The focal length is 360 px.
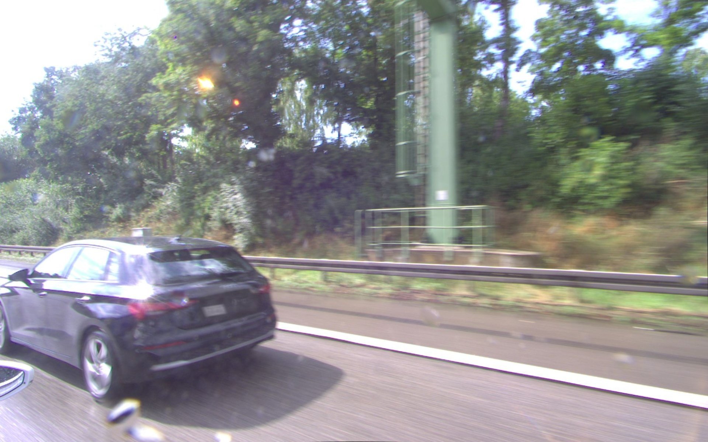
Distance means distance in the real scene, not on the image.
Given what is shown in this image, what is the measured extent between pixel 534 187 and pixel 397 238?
4657 mm

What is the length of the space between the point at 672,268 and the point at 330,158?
1210cm

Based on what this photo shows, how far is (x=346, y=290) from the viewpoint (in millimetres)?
8989

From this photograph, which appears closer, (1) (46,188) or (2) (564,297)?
(2) (564,297)

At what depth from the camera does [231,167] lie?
22.1 m

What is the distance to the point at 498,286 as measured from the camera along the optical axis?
27.5 feet

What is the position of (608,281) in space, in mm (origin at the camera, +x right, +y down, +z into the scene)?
(4419, 908, 6294)

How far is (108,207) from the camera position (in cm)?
2630

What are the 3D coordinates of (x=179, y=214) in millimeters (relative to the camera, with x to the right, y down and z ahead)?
(-9764, -737, 20222)

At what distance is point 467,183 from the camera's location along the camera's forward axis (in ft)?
41.7

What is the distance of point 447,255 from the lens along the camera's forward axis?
9.54m

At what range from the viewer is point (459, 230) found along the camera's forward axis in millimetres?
10295

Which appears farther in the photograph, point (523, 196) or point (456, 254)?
point (523, 196)

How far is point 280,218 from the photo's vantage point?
15.2 meters

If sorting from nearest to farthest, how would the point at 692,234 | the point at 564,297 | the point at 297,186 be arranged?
the point at 564,297 → the point at 692,234 → the point at 297,186

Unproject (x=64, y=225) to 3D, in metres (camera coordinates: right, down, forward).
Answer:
(-21.65, -0.15, 27.04)

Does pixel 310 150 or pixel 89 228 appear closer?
pixel 310 150

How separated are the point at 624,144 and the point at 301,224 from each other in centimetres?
1132

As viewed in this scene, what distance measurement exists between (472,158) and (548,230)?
4.40 m

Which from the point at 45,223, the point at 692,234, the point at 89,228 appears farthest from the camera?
the point at 45,223

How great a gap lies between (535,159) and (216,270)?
1161 cm

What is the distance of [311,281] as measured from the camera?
1025 cm

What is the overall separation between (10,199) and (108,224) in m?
17.4
